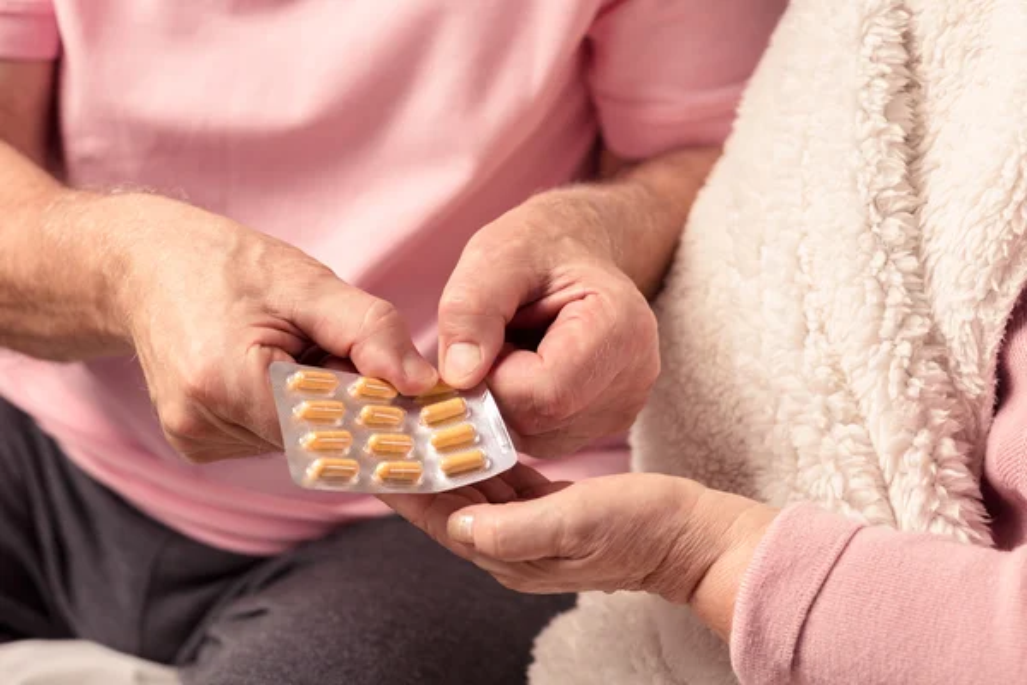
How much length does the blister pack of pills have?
Roughly 9.8 centimeters
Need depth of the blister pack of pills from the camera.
Roughly 66.8 centimeters
